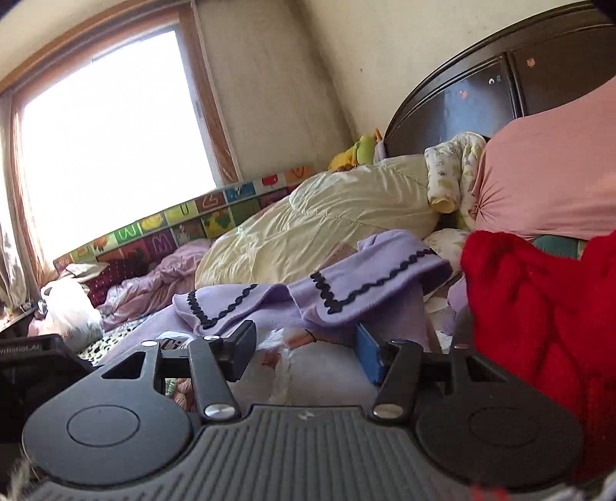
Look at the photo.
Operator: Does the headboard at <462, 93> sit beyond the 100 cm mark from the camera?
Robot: No
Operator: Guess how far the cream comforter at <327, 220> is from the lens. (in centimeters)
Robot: Roughly 59.4 cm
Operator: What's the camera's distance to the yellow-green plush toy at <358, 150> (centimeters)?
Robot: Roughly 116.4 cm
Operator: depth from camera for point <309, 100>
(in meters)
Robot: Roughly 1.477 m
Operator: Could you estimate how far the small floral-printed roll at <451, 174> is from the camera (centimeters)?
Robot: Roughly 57.3 cm
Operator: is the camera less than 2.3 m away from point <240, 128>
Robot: Yes
